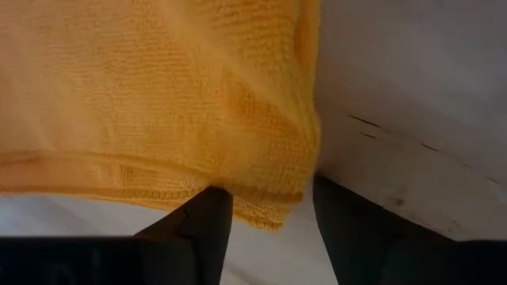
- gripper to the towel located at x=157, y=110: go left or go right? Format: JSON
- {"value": "left"}
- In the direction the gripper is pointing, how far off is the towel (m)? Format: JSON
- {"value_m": 0.008}
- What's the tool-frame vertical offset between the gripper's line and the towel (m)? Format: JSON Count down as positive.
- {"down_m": -0.032}
